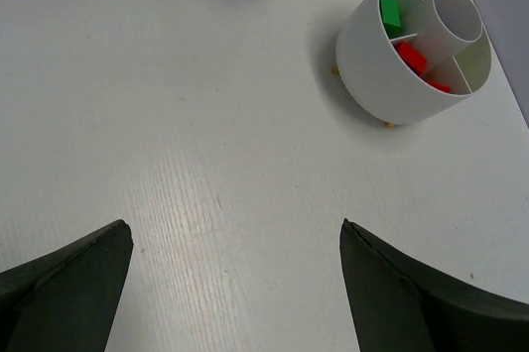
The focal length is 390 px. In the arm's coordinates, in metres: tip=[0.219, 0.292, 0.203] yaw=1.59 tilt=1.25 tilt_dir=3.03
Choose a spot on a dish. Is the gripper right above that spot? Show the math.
Dish: pixel (381, 73)
Where the gripper would land: (154, 278)
Error right in the picture ≈ 0.186 m
Error up in the picture ≈ 0.195 m
Picture right, in the arm's axes = (cos(yaw), sin(yaw)) = (cos(1.59), sin(1.59)) = (-0.019, 1.000)
Picture up, in the arm's axes = (-sin(yaw), cos(yaw)) = (-1.000, -0.019)
Move = error right × picture right + error up × picture up = 0.186 × (-0.019, 1.000) + 0.195 × (-1.000, -0.019) = (-0.199, 0.182) m
Goal = tip + move = (0.219, 0.292) + (-0.199, 0.182) = (0.020, 0.474) m
Length of the move = √((-0.199)² + 0.182²) = 0.270 m
Lined up (within 0.02 m)? 0.270 ≥ 0.02, so no
